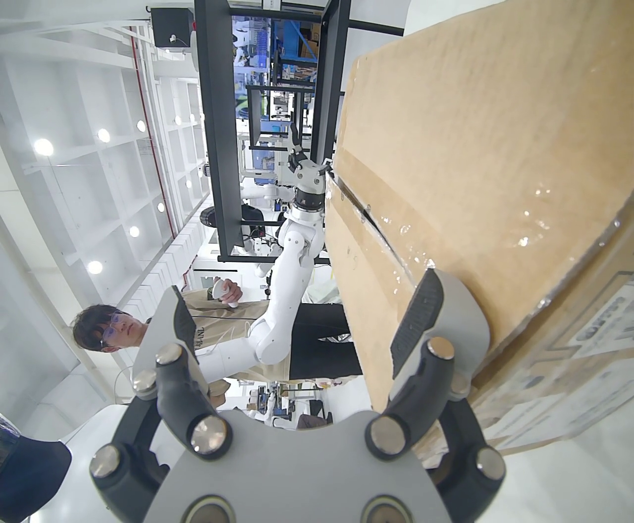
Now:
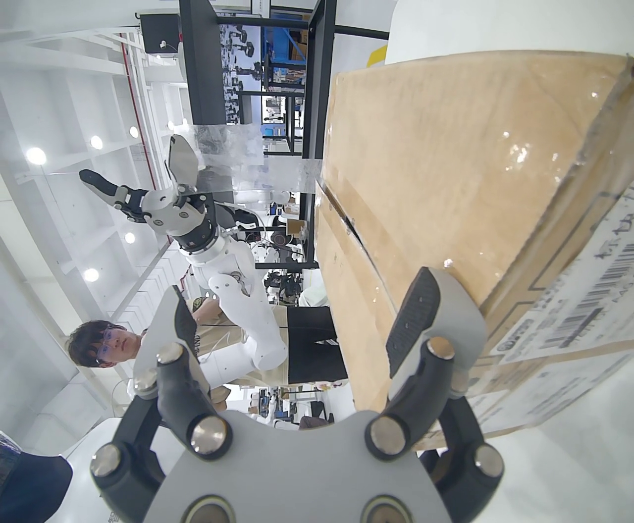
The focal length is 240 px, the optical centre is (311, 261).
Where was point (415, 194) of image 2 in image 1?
[449, 164]
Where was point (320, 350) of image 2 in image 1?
[322, 347]
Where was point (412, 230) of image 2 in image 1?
[444, 202]
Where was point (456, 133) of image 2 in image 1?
[499, 94]
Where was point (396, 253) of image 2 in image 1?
[422, 229]
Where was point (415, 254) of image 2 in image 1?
[446, 227]
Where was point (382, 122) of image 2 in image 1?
[409, 96]
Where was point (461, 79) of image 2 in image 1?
[505, 38]
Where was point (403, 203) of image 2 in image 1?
[433, 175]
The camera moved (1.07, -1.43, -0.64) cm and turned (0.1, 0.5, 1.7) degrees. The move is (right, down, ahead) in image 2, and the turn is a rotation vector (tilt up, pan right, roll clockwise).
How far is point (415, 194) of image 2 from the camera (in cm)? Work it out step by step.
Match in image 1: (449, 164)
Lens distortion: small
Without the rotation = (449, 164) rotated by (-0.1, -0.5, -1.7) degrees = (443, 161)
Shift in y = 161 − 194 = -33 px
Pixels from centre = 161 − 261 = -100 px
Depth = (focal length × move down − pixels from centre × move ahead) / shift = (240 × (-1.43) − (-100) × (-0.64)) / (-33) = (-343.2 − 64) / (-33) = -407.2 / (-33) = 12.3 cm
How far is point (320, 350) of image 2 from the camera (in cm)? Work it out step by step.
Match in image 1: (322, 347)
Lens distortion: small
Without the rotation = (322, 347) rotated by (-0.1, -0.5, -1.7) degrees = (322, 347)
Shift in y = 347 − 350 = -3 px, too small to triangulate
Estimated depth ≈ 91.2 cm
